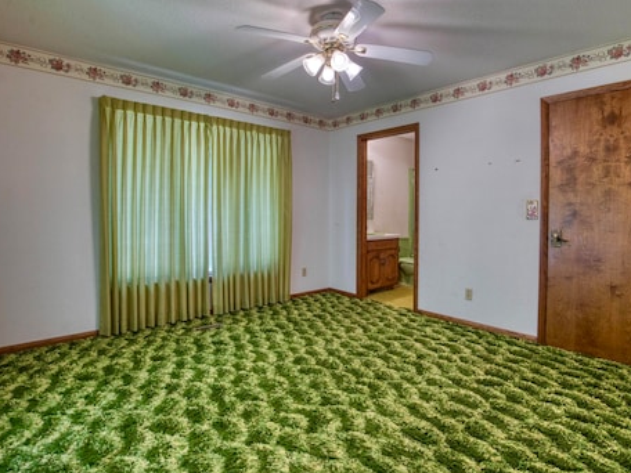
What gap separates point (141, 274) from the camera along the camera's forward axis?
344 centimetres

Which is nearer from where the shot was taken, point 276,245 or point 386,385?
point 386,385

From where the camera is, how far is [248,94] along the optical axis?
3.91m

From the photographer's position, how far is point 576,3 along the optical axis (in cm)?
196

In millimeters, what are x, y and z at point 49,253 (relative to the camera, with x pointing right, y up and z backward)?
(-2224, -132, -3112)

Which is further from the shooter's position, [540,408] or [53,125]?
[53,125]

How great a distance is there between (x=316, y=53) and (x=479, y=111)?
5.76 feet

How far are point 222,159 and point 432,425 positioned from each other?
3135mm

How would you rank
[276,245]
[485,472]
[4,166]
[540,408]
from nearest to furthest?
[485,472] < [540,408] < [4,166] < [276,245]

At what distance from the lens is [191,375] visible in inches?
99.7

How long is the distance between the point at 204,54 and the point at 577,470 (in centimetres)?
356

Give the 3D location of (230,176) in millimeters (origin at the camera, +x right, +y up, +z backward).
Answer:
(-923, 680, -3898)

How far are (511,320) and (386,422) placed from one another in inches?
73.3

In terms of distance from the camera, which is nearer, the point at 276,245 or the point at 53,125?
the point at 53,125

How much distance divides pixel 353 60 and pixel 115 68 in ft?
7.16

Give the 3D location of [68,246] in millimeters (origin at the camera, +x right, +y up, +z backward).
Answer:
(-2123, -76, -3190)

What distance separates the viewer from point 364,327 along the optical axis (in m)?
3.46

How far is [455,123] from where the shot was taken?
3438 millimetres

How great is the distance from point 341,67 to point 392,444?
2.19 m

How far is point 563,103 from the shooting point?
2728 millimetres

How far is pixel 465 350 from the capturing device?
2.83 m

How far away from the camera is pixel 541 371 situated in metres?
2.44

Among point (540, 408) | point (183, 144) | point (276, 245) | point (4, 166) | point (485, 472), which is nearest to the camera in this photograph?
point (485, 472)
